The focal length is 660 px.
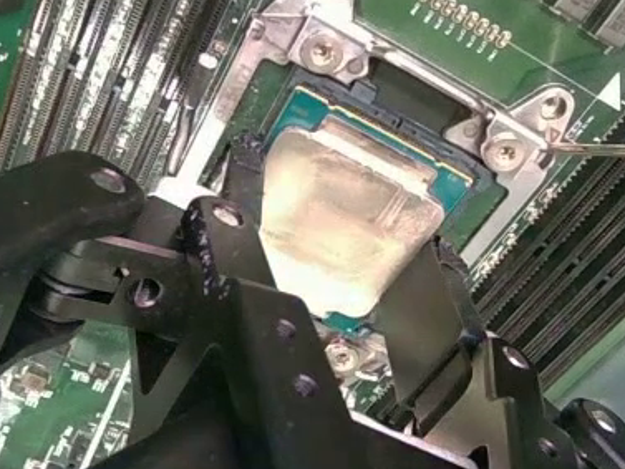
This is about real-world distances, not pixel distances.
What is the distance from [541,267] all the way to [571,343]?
0.029m

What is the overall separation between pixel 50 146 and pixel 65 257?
6.2 centimetres

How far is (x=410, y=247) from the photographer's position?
152 millimetres

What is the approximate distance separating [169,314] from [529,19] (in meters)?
0.093

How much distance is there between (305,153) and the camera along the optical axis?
0.139 m

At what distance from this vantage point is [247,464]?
70 mm

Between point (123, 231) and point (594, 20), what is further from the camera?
point (594, 20)

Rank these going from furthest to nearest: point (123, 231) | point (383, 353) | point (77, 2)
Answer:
point (383, 353)
point (77, 2)
point (123, 231)

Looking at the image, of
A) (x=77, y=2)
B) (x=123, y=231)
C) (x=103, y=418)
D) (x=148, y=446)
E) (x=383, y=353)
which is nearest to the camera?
(x=148, y=446)

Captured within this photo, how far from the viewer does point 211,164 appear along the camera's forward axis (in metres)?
0.152

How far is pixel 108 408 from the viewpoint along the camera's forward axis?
19.9cm

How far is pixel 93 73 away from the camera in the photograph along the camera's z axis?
0.140 m

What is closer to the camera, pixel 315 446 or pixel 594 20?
pixel 315 446

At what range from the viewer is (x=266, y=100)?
144mm

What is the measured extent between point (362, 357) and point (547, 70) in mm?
86

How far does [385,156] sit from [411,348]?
0.041 metres

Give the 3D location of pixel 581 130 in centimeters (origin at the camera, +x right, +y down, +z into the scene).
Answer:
(6.0, -2.3, 15.0)

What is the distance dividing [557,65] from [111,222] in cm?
9.9

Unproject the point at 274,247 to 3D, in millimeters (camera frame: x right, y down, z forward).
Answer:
(-9, 3, 152)

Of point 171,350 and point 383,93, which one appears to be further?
point 383,93

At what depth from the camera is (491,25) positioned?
0.450 ft

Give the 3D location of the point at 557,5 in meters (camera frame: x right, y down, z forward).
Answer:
(0.048, -0.045, 0.132)

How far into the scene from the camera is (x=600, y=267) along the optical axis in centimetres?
16.8
